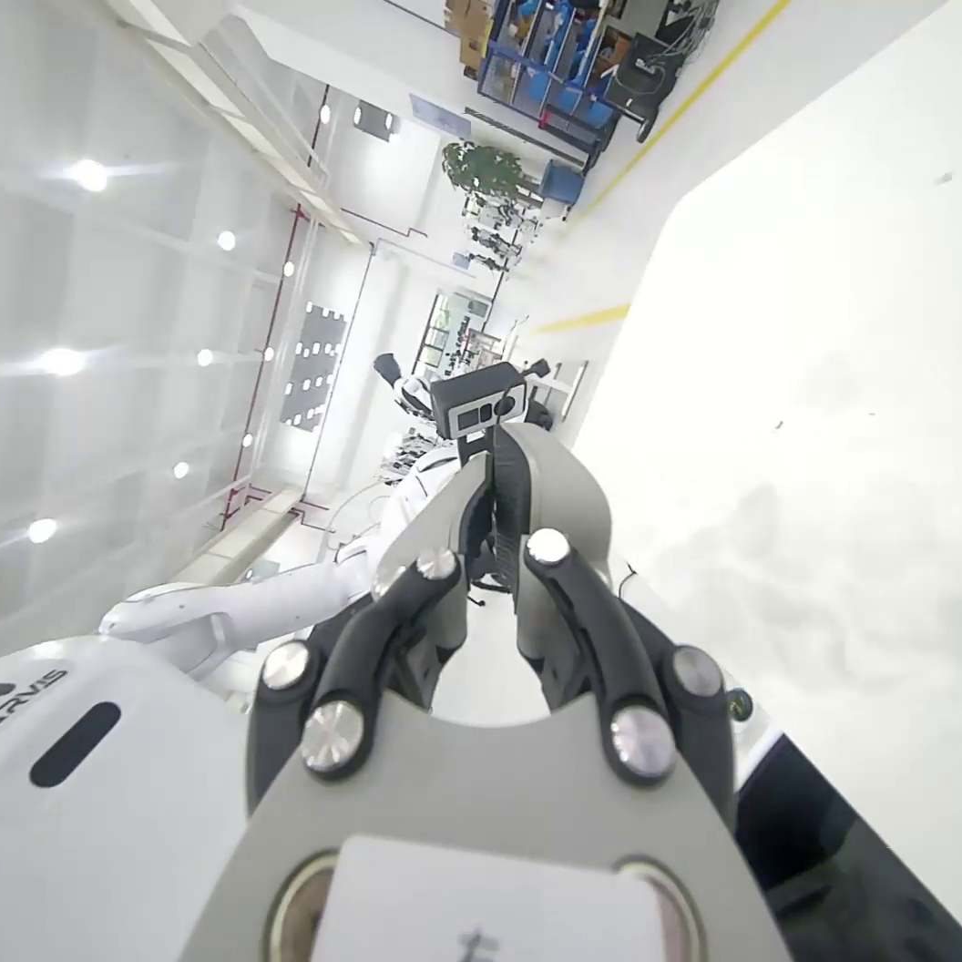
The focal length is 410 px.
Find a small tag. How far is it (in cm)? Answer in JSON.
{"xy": [402, 900], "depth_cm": 4.4}
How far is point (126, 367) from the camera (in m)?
5.056
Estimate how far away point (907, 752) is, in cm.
22.0
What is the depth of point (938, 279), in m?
0.283
